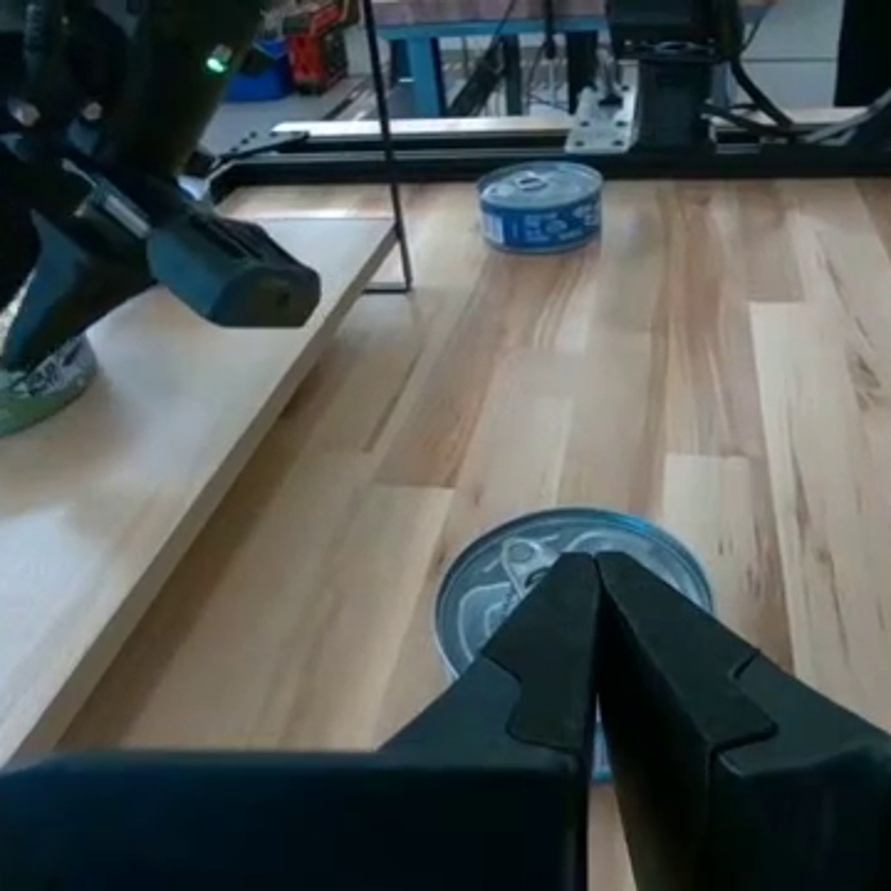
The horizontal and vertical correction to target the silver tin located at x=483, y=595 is 1 inch left and 3 inches down.
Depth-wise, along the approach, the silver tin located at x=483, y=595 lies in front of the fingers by 5 inches.
